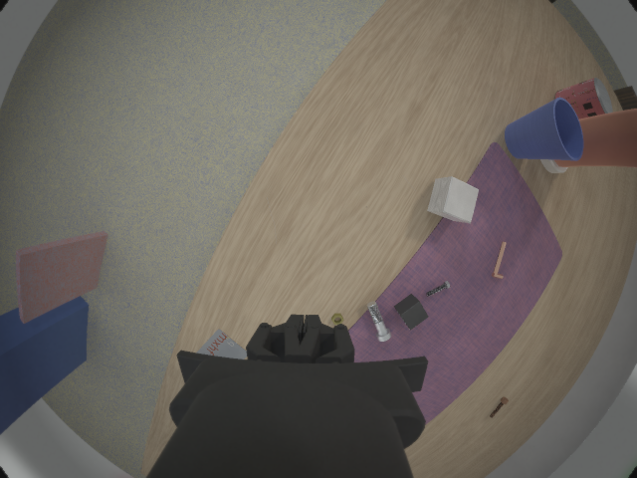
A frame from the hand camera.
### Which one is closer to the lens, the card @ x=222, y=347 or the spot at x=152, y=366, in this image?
The card @ x=222, y=347.

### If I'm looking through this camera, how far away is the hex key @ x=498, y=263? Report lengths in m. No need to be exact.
About 0.28 metres.

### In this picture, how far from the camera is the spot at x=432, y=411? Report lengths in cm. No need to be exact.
About 32 centimetres.

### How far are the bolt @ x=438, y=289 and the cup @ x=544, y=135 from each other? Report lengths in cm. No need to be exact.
About 24 centimetres.

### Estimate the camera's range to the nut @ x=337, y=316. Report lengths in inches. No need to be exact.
About 11 inches.

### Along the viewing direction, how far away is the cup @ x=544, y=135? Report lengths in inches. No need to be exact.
About 7 inches.

